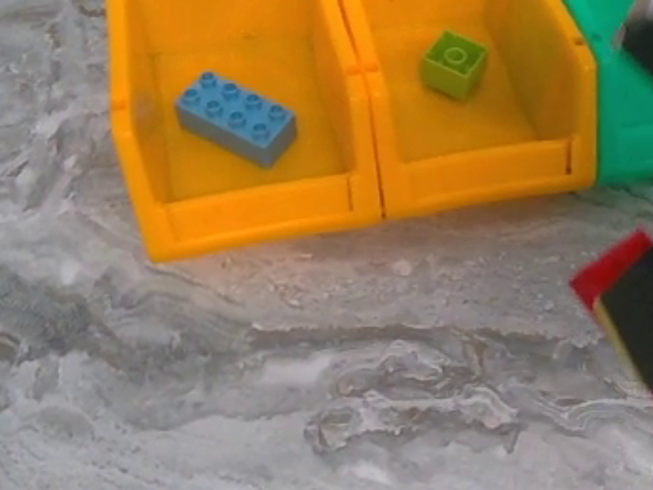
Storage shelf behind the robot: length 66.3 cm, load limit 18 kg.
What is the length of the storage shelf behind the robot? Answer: The storage shelf behind the robot is 66.3 cm long.
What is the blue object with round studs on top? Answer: a toy building brick
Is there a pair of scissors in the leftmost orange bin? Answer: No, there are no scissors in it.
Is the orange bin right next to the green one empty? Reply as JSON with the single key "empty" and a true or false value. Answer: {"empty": false}
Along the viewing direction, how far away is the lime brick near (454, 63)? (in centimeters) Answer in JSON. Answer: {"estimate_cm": 46.0}
